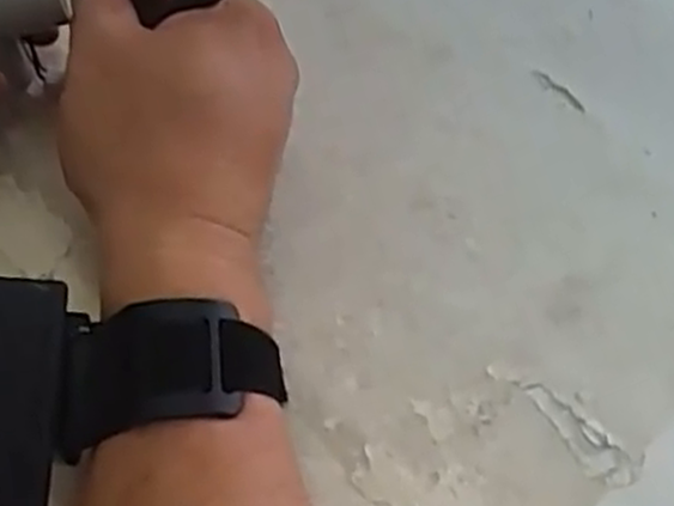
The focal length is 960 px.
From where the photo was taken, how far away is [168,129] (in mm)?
293

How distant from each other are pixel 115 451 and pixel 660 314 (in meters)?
0.216

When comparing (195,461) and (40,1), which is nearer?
(195,461)

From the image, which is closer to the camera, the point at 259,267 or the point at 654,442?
the point at 259,267

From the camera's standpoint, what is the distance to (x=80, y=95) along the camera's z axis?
1.006 ft

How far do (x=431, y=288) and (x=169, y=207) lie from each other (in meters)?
0.121

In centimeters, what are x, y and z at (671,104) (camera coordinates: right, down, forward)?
(14.9, -6.6, 42.6)

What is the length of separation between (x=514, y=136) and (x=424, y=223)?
60 millimetres

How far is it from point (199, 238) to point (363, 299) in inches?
3.66

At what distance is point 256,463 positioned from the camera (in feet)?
0.884

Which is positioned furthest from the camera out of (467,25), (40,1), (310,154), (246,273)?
(467,25)

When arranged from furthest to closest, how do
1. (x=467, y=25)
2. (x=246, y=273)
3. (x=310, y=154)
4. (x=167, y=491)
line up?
(x=467, y=25) > (x=310, y=154) > (x=246, y=273) > (x=167, y=491)

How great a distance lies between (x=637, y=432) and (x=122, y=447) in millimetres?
187

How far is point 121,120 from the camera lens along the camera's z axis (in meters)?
0.298

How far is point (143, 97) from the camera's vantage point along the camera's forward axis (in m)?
0.297

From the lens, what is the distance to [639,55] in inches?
17.21

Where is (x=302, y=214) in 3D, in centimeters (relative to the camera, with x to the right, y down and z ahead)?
(-1.4, -1.5, 37.6)

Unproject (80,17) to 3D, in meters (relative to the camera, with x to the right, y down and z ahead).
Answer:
(-0.090, -0.083, 0.334)

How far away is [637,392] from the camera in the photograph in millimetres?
358

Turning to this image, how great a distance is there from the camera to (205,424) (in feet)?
0.886

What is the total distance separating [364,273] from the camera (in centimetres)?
37.3

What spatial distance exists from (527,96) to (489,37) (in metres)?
0.041

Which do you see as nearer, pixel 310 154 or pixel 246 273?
pixel 246 273
